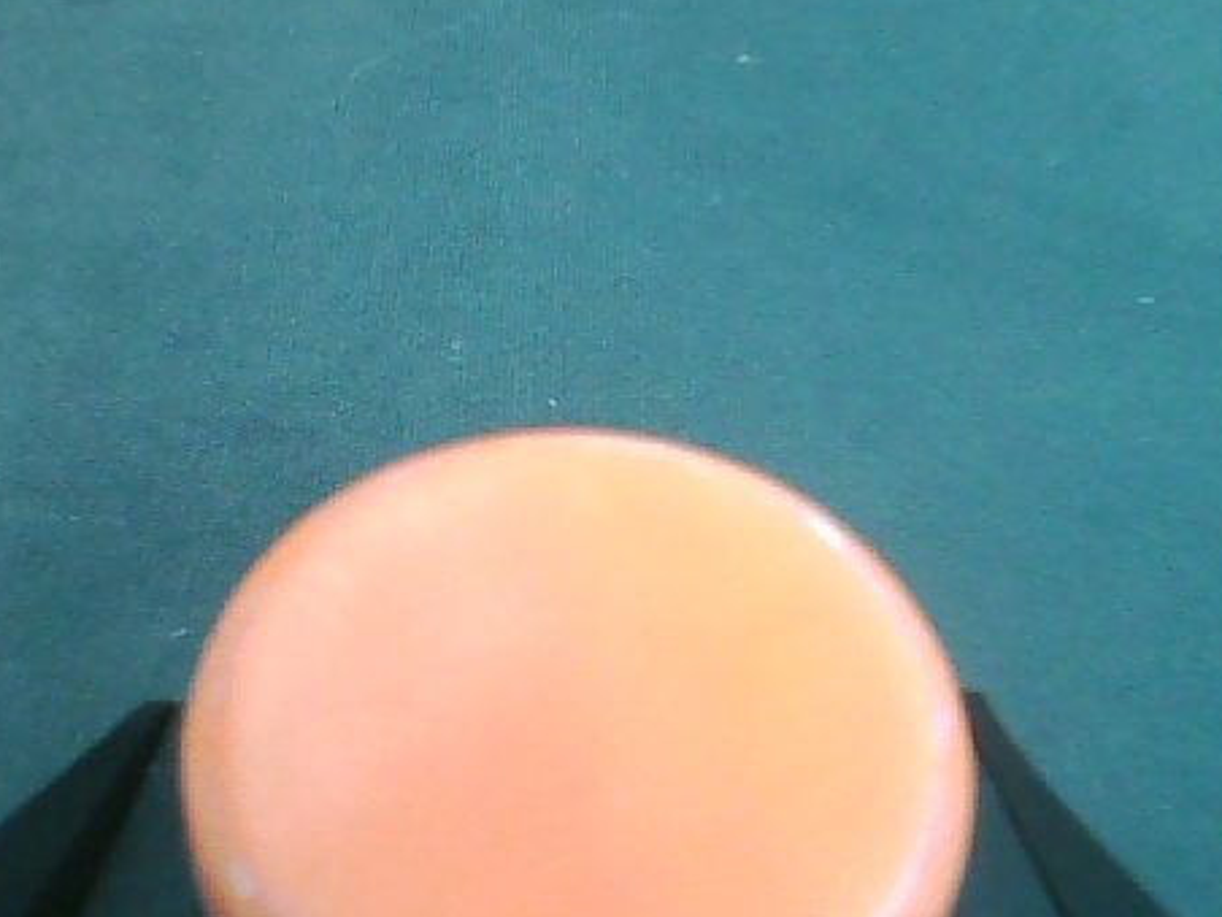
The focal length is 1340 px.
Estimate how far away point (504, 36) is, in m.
0.53
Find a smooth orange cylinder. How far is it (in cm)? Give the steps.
Location: (579, 753)
Endpoints: (185, 770), (971, 770)
Size in pixels = 971 - 185 = 786 px
Physical size ~ 4.5 cm
Depth = focal length * physical size / size in pixels = 1340 * 4.5 / 786 = 7.7 cm
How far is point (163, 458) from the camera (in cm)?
42.0
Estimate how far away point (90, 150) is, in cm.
49.5
